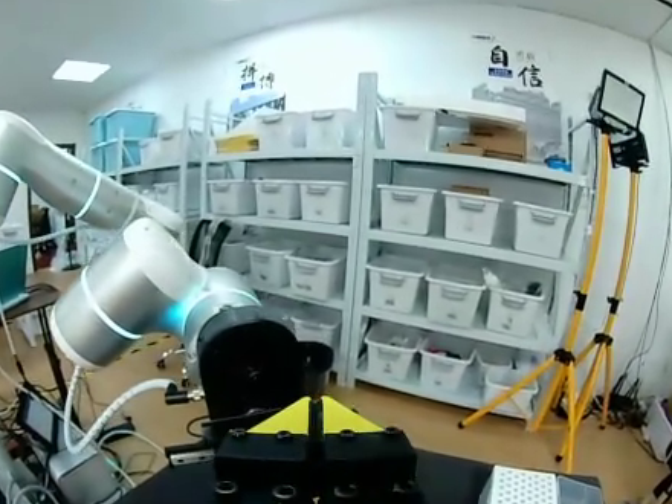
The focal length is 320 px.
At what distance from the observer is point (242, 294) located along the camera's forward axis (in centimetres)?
34.9

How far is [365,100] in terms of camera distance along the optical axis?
1539mm

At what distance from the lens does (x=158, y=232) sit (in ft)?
0.954

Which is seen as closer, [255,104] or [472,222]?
[472,222]

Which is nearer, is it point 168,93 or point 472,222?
point 472,222

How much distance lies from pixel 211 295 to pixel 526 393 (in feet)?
5.671

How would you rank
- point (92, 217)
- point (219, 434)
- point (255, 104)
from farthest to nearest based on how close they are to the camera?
point (255, 104) → point (92, 217) → point (219, 434)

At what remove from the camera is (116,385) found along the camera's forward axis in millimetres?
1535

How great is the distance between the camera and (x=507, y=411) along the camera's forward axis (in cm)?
145.6

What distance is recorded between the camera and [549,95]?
1537 mm

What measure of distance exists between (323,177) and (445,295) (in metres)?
1.170

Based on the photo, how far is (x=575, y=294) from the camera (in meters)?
1.192

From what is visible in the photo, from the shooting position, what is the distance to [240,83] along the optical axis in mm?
2480

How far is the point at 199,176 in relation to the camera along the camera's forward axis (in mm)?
2409

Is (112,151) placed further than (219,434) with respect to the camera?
Yes

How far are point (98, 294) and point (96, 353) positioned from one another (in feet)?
0.220

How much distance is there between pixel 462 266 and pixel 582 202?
0.838 m

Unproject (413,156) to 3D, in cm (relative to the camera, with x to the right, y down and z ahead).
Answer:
(37.6, -46.8, 149.5)

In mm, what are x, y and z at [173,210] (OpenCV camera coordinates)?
(-1275, -357, 2308)

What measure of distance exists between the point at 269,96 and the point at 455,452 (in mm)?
2743

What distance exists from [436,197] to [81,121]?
568.2 centimetres

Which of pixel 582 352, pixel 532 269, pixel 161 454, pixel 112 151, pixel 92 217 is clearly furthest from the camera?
pixel 112 151

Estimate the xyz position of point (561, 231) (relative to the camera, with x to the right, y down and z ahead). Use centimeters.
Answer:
(105.0, -12.3, 123.5)
